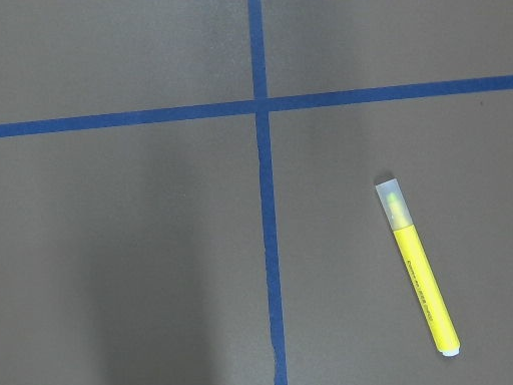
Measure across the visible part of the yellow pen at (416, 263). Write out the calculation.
Real size: about 13.4 cm
Edge pixels: (384, 181), (452, 355)
Size in pixels = sqrt((452 - 384)^2 + (355 - 181)^2) = 187 px
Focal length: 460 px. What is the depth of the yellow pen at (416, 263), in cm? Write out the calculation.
Depth = focal length * real size / size in pixels = 460 * 13.4 / 187 = 33.0 cm
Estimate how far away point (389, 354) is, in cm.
34.7
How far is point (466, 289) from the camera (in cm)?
34.2
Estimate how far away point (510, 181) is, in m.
0.338
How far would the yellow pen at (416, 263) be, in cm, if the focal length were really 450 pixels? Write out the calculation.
Depth = focal length * real size / size in pixels = 450 * 13.4 / 187 = 32.2 cm
